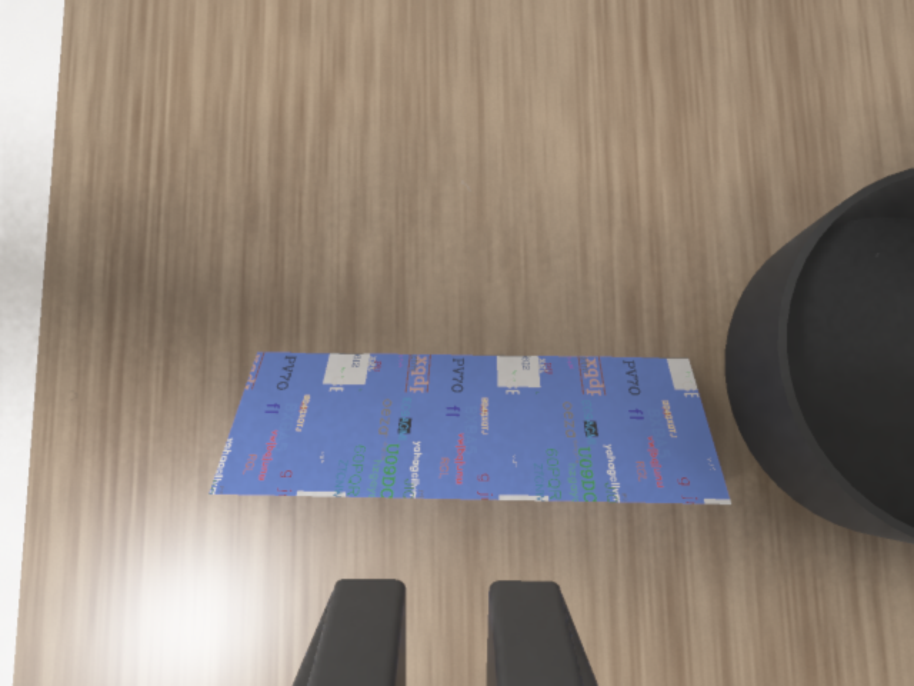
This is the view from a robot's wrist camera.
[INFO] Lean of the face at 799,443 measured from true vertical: 1 degree
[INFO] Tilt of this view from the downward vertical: 9 degrees
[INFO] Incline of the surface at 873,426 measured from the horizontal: 0 degrees
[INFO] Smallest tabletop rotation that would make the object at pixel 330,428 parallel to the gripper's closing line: 0 degrees
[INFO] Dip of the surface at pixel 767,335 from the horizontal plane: 90 degrees
